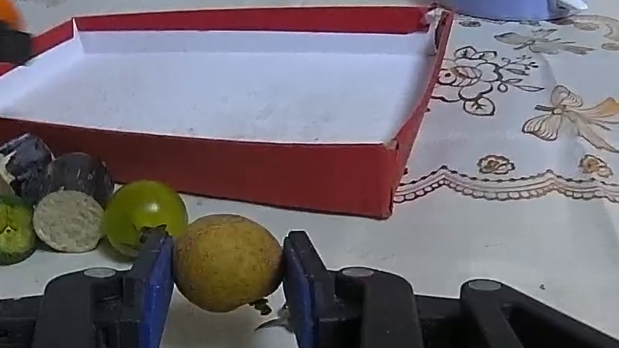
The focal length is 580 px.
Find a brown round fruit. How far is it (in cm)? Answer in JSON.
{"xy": [227, 261], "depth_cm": 12.7}
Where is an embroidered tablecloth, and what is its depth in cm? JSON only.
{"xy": [583, 273], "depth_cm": 18.3}
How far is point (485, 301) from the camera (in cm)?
8.1
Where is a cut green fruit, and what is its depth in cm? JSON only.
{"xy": [5, 227], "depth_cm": 24.5}
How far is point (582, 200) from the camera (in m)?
0.222
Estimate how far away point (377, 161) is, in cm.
22.9
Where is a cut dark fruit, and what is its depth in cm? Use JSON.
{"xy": [71, 220], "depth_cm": 24.6}
